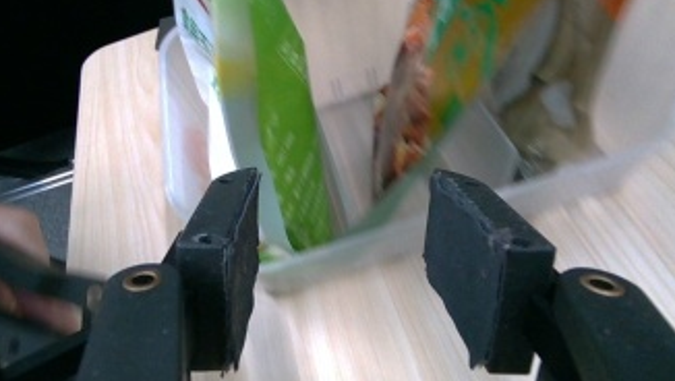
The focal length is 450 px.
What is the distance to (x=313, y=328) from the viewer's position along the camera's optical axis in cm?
23.8

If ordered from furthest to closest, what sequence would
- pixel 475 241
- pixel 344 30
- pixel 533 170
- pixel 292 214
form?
pixel 344 30 → pixel 533 170 → pixel 292 214 → pixel 475 241

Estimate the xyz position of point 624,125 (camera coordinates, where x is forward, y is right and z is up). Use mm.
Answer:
(257, 156, 36)

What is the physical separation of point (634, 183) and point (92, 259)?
0.323 meters

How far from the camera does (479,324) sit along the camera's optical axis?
8.3 cm

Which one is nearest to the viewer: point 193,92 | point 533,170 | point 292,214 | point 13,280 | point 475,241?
point 475,241

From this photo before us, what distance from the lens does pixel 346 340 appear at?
0.233 metres

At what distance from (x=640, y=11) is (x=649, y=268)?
4.89 inches

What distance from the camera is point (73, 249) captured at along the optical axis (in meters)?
0.284

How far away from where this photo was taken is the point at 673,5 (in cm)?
20.7

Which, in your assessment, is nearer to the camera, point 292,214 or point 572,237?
point 292,214

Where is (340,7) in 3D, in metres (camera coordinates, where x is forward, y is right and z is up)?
(0.266, 0.002, 0.110)

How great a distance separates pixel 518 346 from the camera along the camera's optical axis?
0.263ft

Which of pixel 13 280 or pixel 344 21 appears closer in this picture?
pixel 13 280

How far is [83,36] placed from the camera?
0.857m

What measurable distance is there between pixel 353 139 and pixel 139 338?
25.2cm

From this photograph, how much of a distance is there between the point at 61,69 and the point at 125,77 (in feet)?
2.239

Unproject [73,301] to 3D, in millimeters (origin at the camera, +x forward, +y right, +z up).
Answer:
(132, -80, -34)

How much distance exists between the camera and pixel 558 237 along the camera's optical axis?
0.247 m

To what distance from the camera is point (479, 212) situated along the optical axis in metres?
0.084

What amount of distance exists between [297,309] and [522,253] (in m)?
0.187

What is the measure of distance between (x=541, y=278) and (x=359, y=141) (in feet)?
0.750

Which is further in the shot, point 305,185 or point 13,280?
point 305,185
